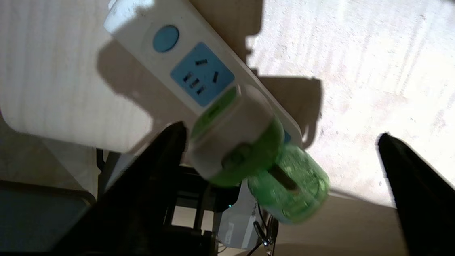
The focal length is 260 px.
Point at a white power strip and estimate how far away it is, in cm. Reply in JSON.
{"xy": [160, 28], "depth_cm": 19.3}
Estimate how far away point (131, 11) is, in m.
0.19
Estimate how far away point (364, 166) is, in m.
0.27
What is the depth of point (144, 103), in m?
0.23
